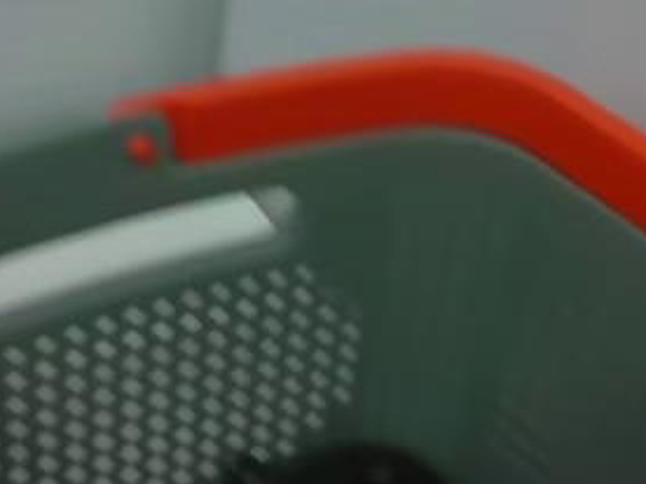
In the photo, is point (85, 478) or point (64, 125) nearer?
point (64, 125)

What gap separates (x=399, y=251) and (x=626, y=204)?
8.0 centimetres

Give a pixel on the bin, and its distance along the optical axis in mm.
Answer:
(626, 328), 422 mm

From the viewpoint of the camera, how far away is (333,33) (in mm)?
621

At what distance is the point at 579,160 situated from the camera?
42.2cm

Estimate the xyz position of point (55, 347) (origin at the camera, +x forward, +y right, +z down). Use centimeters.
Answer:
(42.9, -8.1, 3.2)

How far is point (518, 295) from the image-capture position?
452 mm

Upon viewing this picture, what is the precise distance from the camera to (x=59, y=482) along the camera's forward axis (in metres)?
0.462

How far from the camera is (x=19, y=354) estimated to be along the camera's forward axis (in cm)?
42.3

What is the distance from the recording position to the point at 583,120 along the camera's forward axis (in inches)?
16.42

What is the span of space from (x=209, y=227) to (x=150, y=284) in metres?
0.231

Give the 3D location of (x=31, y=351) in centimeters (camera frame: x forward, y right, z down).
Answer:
(42.5, -8.8, 3.3)

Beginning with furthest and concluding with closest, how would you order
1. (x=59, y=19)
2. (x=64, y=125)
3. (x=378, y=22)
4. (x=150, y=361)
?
(x=59, y=19)
(x=378, y=22)
(x=150, y=361)
(x=64, y=125)

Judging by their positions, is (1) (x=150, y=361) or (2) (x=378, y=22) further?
(2) (x=378, y=22)

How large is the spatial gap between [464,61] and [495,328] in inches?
3.57

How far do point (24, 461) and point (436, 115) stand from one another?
16.9cm

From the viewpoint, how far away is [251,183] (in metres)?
0.425

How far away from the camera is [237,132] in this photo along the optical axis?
0.415 m
